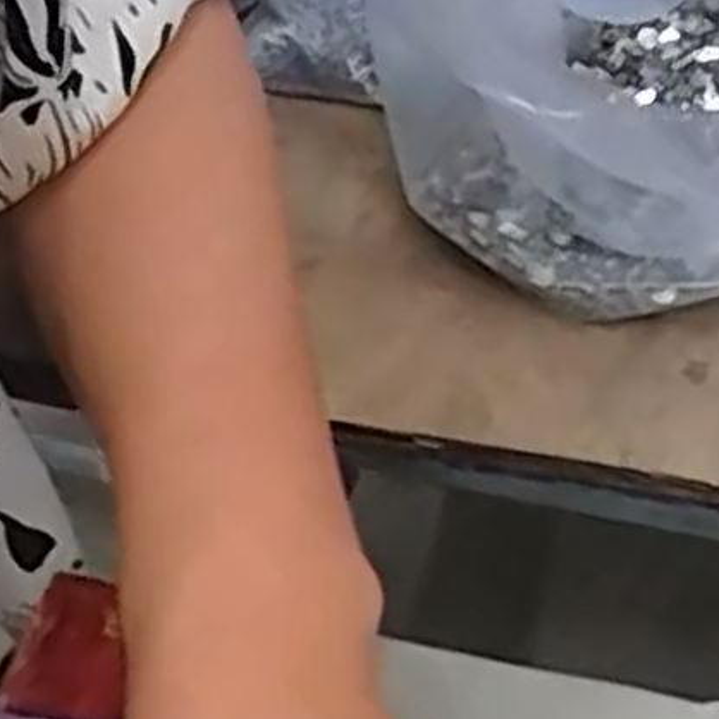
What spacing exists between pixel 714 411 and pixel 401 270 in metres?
0.104

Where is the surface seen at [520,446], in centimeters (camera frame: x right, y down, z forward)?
(4.3, 2.3, 33.7)

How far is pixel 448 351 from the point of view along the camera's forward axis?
35.7cm

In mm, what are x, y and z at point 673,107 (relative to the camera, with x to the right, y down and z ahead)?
(95, -76, 368)

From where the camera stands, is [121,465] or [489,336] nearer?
[121,465]

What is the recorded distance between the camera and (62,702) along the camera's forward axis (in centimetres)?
33.9

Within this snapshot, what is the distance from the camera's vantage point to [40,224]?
0.287 m

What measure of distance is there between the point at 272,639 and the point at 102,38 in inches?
5.32

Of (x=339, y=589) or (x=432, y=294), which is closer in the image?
(x=339, y=589)

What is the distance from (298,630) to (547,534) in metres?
0.257

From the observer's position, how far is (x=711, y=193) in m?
0.329

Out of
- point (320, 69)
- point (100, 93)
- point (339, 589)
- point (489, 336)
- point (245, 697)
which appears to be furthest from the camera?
point (320, 69)

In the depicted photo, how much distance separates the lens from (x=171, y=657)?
22.8 centimetres

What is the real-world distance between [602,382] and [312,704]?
0.148 meters

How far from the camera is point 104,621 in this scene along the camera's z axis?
0.354 meters

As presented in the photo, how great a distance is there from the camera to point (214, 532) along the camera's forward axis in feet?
0.784

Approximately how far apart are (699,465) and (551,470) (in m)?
0.040

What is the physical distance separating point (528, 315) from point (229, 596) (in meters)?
0.157

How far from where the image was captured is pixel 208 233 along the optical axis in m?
0.284

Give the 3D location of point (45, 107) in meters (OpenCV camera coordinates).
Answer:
(-0.065, -0.052, 0.261)

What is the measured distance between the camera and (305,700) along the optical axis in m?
0.232

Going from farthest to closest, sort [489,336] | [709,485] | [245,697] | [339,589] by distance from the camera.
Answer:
[489,336]
[709,485]
[339,589]
[245,697]

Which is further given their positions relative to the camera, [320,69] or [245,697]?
[320,69]
